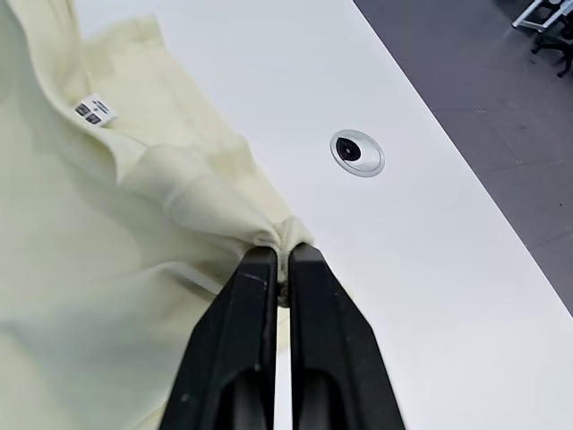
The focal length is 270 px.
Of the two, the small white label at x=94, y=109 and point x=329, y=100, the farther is point x=329, y=100.
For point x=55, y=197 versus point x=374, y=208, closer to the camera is point x=55, y=197.
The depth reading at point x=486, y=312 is 23.0 cm.
